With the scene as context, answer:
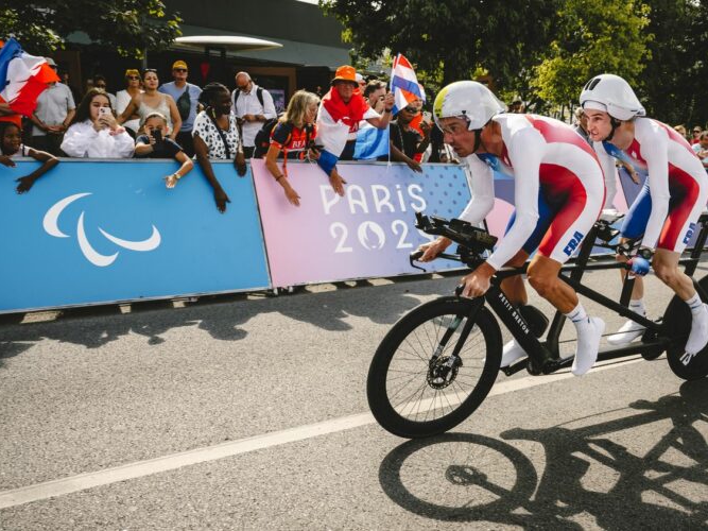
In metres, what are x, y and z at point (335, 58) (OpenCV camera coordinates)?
(-0.75, -8.75, 27.68)

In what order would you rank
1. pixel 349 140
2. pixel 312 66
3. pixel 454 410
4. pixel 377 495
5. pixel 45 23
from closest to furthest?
pixel 377 495 → pixel 454 410 → pixel 349 140 → pixel 45 23 → pixel 312 66

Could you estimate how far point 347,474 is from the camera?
3189 mm

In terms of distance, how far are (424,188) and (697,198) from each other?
4.53m

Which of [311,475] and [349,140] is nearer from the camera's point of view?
[311,475]

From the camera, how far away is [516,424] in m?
3.75

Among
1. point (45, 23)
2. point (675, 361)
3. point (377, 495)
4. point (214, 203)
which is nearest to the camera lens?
point (377, 495)

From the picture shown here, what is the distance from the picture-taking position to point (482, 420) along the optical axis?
3809 millimetres

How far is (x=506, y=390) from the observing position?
4281 millimetres

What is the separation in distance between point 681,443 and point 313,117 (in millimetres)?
5513

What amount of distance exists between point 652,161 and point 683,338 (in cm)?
122

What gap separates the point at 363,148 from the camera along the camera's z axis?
8.59 meters

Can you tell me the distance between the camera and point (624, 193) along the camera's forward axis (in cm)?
1054

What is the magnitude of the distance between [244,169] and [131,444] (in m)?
4.35

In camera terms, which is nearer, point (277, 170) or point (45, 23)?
point (277, 170)

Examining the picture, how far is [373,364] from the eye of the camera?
328 cm

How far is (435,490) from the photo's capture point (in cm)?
303

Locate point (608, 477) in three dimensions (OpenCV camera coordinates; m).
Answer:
(1.27, 1.05, 3.18)

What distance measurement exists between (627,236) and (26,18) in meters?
12.1

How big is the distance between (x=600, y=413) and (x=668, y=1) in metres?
42.9

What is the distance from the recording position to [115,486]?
3.07 m

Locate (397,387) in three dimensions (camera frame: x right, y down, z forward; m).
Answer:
(0.23, 0.64, 3.43)

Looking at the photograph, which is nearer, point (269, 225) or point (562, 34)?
point (269, 225)
